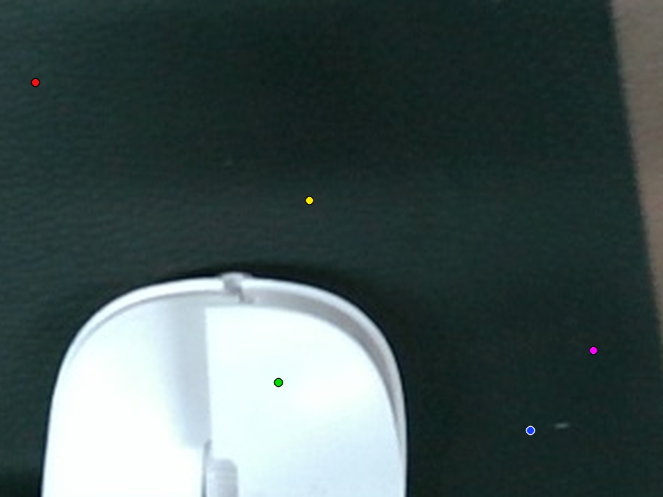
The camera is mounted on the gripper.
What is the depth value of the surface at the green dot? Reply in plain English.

About 12.6 cm.

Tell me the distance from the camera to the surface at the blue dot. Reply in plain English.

Looks like 16.0 cm.

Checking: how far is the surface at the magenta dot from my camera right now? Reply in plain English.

Around 15.8 cm.

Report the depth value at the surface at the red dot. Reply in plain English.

I'd estimate 14.3 cm.

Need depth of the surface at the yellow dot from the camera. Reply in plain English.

Around 14.9 cm.

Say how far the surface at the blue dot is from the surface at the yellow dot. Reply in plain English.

Approximately 5.7 cm.

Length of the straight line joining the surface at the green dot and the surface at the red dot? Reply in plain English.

It's about 6.5 cm.

